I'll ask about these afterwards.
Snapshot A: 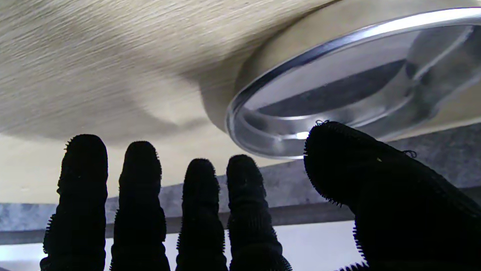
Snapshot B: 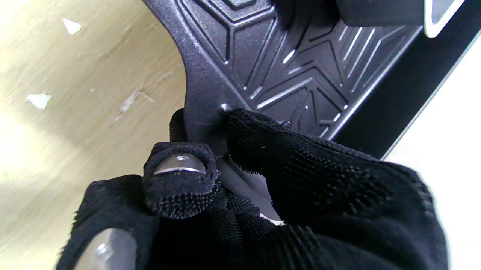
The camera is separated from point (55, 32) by 7.3 in.
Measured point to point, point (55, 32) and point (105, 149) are 5.4 in apart.
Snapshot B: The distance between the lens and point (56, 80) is 8.0 in.
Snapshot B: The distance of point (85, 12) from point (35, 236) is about 11.1 in.
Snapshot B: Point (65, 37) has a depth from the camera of 7.5 in.
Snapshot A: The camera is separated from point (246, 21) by 4.1 in.
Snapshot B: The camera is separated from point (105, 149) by 10.5 in.
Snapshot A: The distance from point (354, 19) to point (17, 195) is 16.4 in.
